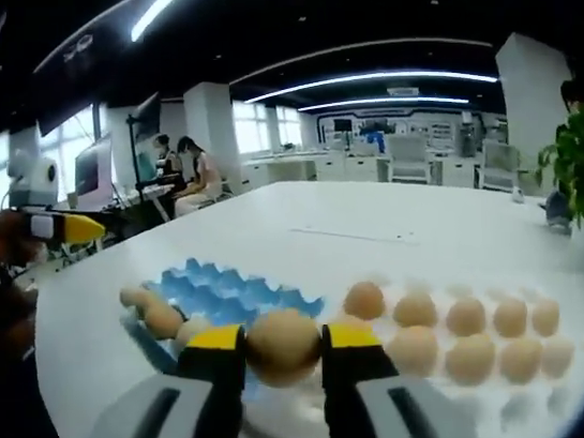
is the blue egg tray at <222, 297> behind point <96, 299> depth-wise no
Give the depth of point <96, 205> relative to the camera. 55.9 cm
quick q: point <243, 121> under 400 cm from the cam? no
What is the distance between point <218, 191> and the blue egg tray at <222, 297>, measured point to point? 217.6 cm
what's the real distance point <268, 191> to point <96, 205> 72.7 cm
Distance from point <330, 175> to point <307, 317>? 267.2 cm
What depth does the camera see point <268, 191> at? 101.0 cm
